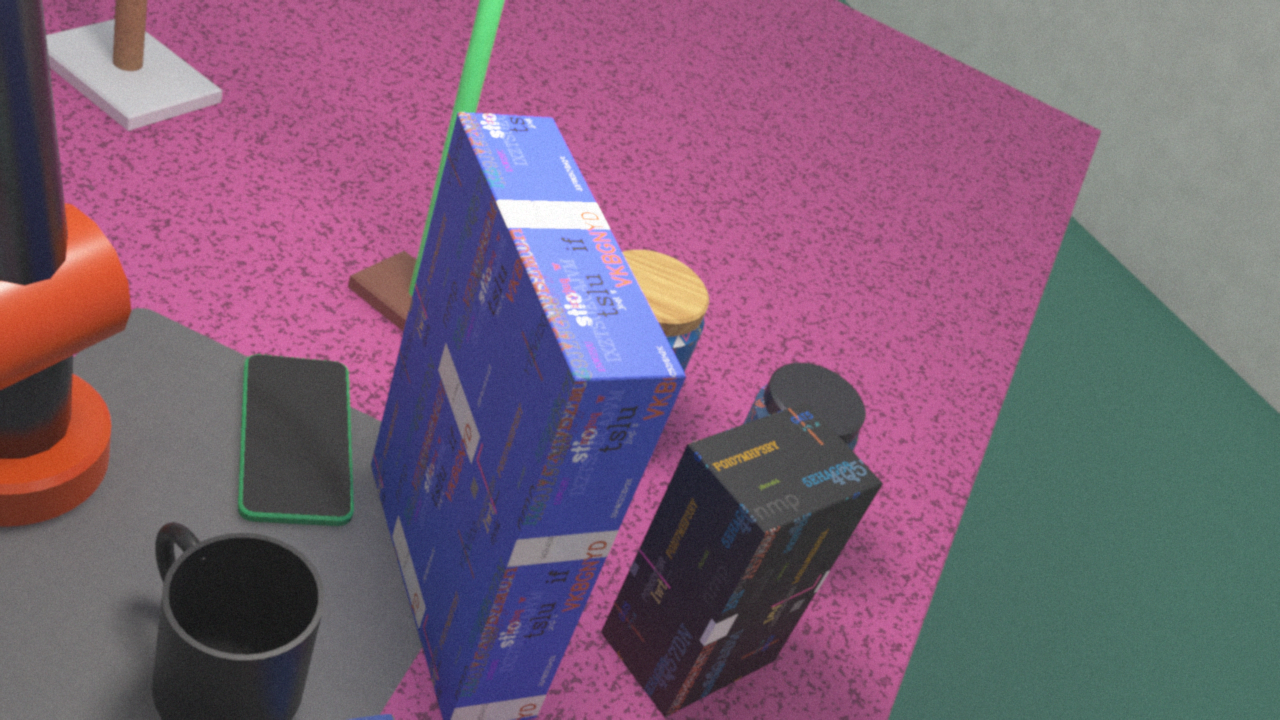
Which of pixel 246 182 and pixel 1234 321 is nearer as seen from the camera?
pixel 246 182

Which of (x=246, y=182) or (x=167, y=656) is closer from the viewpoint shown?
(x=167, y=656)

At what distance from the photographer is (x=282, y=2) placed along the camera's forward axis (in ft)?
4.093

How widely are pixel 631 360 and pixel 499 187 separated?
125mm

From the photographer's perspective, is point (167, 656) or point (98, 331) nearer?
point (167, 656)

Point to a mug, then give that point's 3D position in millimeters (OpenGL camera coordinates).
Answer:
(233, 616), at (-224, -141, -733)

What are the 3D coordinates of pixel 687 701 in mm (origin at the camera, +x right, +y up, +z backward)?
(28, -202, -787)

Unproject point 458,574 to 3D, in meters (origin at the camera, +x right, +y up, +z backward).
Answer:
(-0.096, -0.114, -0.706)

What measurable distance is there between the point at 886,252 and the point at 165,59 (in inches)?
25.73

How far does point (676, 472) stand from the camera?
721 millimetres

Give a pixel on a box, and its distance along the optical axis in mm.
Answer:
[736, 554], 697 mm

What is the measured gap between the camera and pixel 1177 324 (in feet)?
9.363

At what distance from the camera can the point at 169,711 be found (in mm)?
678

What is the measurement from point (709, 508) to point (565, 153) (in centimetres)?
20.1

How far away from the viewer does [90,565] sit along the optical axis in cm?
74.3

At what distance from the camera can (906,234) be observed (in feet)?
4.186

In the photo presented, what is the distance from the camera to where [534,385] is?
1.979ft

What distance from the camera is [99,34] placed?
109.5 cm

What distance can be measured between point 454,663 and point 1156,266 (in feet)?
8.329
